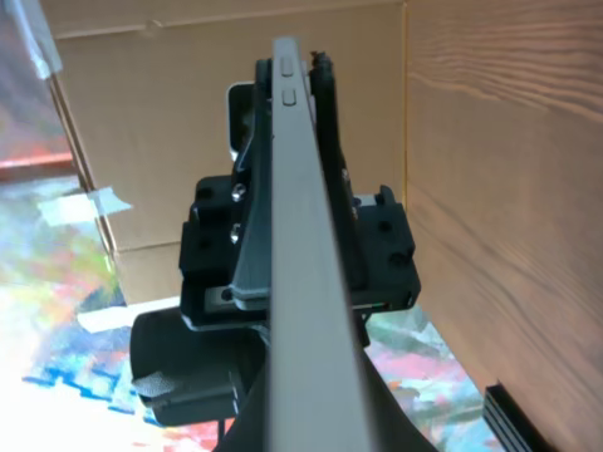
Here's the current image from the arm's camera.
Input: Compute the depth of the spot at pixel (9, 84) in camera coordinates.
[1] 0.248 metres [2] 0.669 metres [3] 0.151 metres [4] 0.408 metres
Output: [2]
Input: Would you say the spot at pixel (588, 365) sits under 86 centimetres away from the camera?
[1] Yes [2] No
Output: [1]
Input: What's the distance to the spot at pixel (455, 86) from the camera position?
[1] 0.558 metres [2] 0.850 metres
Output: [1]
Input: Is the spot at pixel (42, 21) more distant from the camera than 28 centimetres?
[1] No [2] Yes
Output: [2]
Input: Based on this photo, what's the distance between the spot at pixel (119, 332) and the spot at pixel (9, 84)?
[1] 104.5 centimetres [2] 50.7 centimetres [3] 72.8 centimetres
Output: [2]
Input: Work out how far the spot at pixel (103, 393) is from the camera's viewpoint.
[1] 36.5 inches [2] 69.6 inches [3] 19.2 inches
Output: [1]
